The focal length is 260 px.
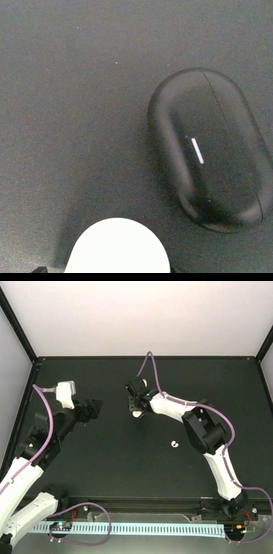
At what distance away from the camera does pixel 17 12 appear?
13.2cm

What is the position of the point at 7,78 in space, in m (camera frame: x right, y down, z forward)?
(-0.067, -0.030, 0.126)

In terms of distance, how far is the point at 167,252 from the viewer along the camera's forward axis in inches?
4.48

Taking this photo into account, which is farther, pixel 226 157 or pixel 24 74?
pixel 24 74

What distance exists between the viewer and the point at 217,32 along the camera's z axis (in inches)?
5.10

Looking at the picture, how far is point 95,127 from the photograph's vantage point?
0.12m

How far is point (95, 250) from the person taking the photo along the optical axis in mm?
94

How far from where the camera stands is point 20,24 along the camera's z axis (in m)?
0.13

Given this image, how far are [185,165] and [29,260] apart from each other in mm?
83

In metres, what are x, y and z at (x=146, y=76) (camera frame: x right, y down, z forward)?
(0.004, -0.029, 0.126)

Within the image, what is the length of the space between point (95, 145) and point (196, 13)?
0.08 metres

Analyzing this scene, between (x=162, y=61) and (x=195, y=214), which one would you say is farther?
(x=162, y=61)

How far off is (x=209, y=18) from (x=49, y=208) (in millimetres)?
120

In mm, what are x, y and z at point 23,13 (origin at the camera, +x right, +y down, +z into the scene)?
(-61, -67, 132)

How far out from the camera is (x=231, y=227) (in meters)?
0.10

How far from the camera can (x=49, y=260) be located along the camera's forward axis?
0.370 feet

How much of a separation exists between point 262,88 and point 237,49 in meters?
0.02

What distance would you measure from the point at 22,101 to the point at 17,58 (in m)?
0.02

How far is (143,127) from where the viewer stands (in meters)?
0.12

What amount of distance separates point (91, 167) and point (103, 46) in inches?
2.39
